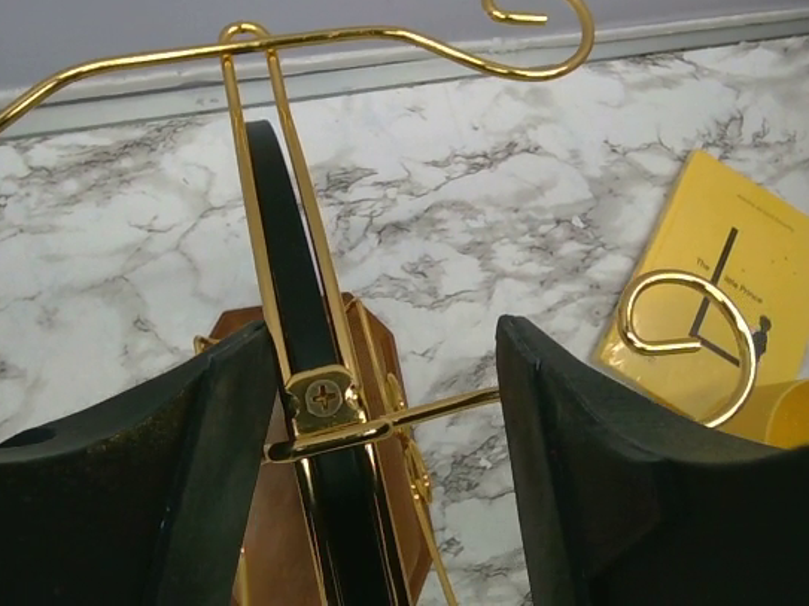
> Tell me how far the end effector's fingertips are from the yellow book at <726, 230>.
16.9 in
